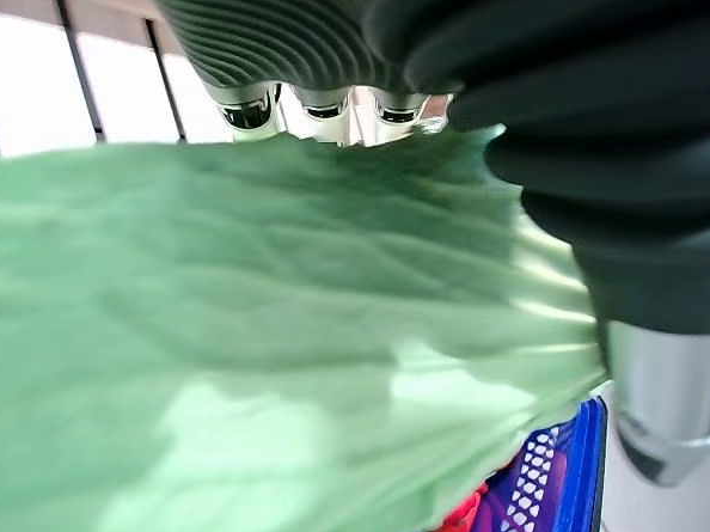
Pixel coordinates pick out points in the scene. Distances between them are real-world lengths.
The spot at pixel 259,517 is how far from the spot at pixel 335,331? Just about 4.9 centimetres.
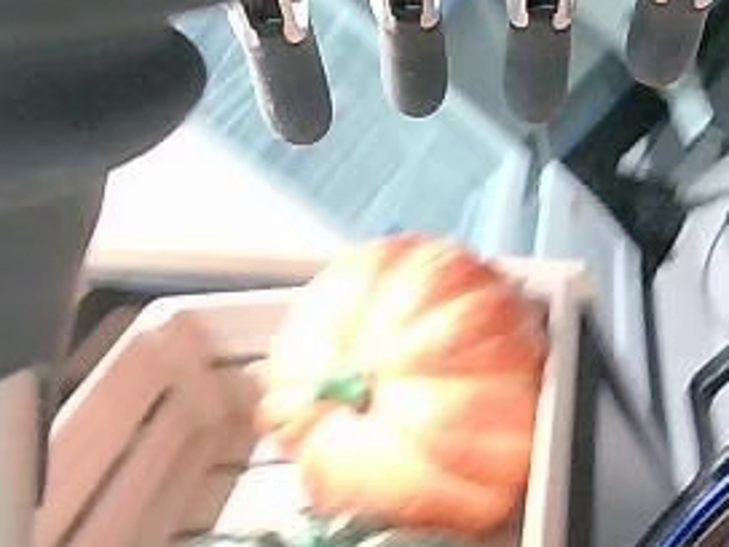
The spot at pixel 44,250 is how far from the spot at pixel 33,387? Just about 2.4 centimetres.
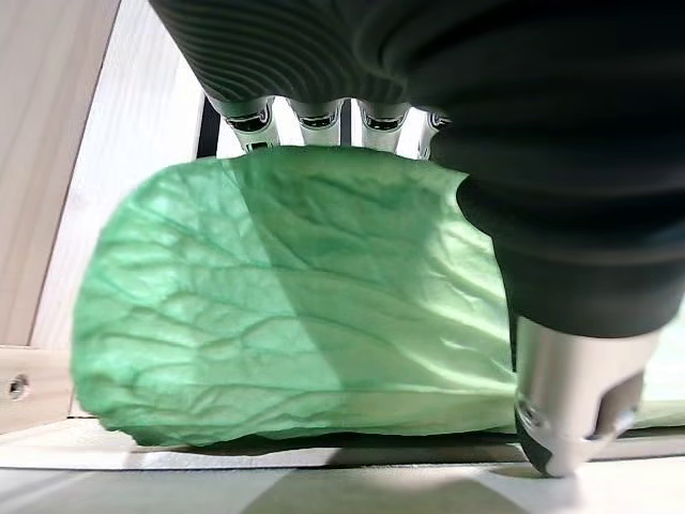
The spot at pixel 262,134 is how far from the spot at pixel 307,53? Just about 4.6 centimetres.
